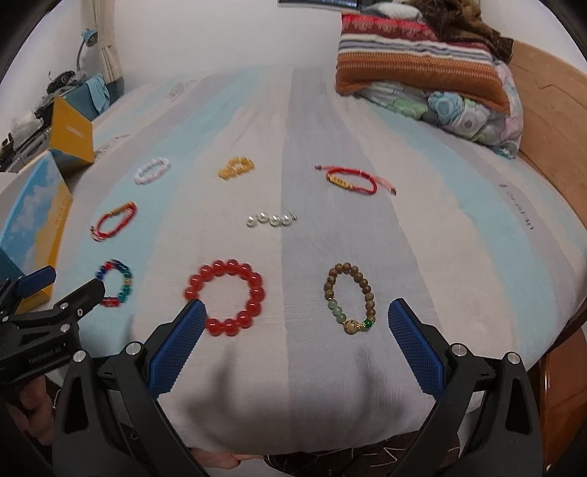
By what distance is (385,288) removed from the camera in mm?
202

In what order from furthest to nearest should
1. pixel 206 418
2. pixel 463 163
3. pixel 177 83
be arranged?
pixel 177 83
pixel 463 163
pixel 206 418

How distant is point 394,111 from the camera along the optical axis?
2.204ft

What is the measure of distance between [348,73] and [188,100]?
0.604 m

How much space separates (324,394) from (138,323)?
0.175 metres

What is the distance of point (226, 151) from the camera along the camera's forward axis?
35.9cm

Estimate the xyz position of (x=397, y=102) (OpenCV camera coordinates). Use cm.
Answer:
(35.3, -49.3, 65.2)

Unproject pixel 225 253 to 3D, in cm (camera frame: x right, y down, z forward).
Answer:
(-7.4, 1.4, 21.8)

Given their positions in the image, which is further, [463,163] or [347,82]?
[347,82]

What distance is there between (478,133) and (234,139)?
0.769m

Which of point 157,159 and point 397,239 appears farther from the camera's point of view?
point 157,159

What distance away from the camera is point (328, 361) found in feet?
0.520

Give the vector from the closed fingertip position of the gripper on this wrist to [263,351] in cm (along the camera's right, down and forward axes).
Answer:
(-3.0, 5.2, 3.2)

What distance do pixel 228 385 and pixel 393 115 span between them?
2.676 feet

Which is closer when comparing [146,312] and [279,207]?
[146,312]

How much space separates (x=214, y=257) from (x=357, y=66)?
79.7 centimetres

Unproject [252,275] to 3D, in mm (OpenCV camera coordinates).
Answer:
(-42, 32, 199)

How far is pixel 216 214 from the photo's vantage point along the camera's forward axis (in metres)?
0.253

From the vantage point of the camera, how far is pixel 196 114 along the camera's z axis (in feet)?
1.759

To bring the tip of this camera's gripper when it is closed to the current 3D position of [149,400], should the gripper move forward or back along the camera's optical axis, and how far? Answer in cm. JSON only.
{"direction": "back", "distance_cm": 8.9}

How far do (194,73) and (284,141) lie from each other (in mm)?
1021

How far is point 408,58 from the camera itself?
506mm

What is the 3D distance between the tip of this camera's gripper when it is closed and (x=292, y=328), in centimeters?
5.9

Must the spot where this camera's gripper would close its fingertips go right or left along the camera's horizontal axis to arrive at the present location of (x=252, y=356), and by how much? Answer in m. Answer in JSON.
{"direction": "left", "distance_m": 0.038}

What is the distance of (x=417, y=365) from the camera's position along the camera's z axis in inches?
2.89

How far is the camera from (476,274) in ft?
0.696

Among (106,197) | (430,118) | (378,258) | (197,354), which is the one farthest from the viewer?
(430,118)
